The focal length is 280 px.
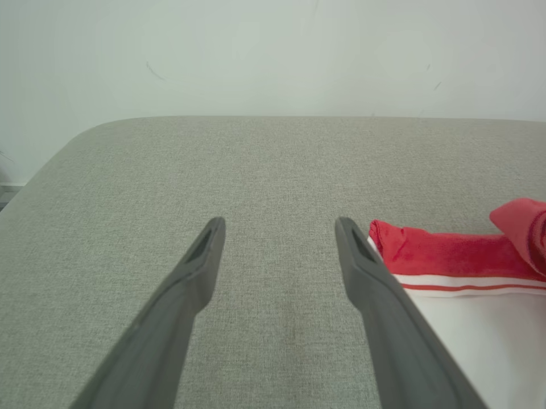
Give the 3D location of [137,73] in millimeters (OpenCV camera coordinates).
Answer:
(-270, -261, 543)

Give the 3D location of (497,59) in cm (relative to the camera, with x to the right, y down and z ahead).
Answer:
(43.9, -28.4, 51.5)

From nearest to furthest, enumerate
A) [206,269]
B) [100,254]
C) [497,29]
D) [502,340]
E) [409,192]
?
[206,269] < [502,340] < [100,254] < [409,192] < [497,29]

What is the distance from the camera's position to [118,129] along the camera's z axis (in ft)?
1.352

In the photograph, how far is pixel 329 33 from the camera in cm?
49.2

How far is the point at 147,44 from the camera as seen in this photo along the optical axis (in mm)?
506

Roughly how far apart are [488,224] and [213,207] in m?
0.257

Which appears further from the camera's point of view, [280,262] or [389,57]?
[389,57]

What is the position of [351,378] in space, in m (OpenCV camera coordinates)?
(0.049, 0.109, 0.174)

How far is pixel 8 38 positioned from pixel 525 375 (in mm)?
856

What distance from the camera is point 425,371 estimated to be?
0.182 feet

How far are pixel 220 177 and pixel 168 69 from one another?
0.362 m

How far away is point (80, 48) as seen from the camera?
512 millimetres

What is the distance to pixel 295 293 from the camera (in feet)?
0.687

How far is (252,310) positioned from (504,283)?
0.611ft

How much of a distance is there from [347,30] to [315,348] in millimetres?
520

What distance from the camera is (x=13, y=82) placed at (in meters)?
0.557

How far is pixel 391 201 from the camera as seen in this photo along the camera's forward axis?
27.0 cm

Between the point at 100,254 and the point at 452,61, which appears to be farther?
the point at 452,61

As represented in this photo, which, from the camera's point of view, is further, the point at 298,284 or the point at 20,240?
the point at 20,240

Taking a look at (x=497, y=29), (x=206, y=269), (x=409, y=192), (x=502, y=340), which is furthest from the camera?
(x=497, y=29)

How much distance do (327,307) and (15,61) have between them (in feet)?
2.424

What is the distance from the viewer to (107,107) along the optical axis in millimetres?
590
